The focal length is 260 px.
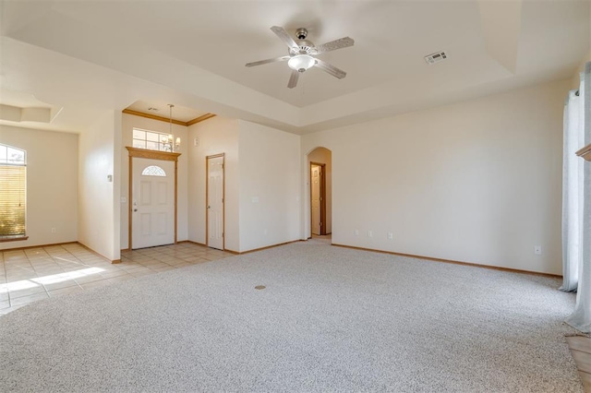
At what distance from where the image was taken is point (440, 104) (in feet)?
15.9

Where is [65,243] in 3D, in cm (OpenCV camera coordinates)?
(-599, 121, 679)

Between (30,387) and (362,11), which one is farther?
(362,11)

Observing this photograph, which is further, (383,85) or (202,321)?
(383,85)

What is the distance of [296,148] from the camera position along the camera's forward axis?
7195mm

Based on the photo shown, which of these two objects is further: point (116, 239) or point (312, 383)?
point (116, 239)

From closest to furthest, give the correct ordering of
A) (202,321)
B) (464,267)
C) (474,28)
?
(202,321) < (474,28) < (464,267)

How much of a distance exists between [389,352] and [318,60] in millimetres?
3125

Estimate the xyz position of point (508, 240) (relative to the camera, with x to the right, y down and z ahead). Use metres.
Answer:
(3.49, 0.72, 4.28)

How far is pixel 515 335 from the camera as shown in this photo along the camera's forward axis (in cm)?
233

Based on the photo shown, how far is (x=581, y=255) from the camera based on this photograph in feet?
8.63

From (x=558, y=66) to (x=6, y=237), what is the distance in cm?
1076

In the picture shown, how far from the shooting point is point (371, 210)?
5875mm

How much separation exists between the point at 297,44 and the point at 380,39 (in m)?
1.26

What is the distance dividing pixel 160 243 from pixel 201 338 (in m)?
5.03

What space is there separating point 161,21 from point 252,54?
3.97 feet

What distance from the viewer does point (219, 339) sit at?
7.52 feet

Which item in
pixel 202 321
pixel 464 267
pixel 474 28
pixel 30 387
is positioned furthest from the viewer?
pixel 464 267

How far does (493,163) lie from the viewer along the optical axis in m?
4.40

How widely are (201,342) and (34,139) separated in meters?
7.40

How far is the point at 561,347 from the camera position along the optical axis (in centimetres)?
215

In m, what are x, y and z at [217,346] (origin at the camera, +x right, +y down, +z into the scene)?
(-0.65, 1.25, 2.18)

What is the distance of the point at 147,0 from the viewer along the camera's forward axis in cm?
269
